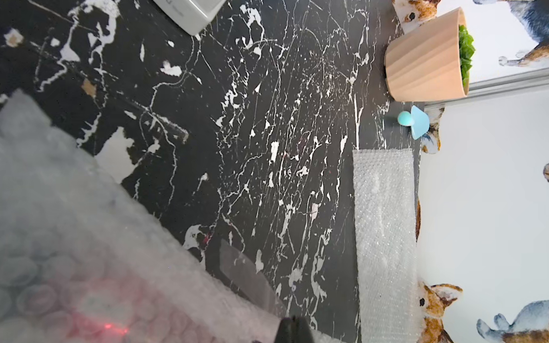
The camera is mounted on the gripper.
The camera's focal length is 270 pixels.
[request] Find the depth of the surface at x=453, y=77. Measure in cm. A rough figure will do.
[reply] 41 centimetres, roughly.
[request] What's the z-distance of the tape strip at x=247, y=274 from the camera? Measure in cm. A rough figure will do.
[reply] I'd estimate 24 centimetres.
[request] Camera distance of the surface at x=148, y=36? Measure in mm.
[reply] Approximately 184 millimetres.
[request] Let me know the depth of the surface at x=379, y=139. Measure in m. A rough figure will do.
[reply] I'd say 0.47 metres.
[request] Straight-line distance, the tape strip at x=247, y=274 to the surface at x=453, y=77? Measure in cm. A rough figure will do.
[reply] Best guess: 42 centimetres.
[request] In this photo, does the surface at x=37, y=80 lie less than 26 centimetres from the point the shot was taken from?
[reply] Yes.
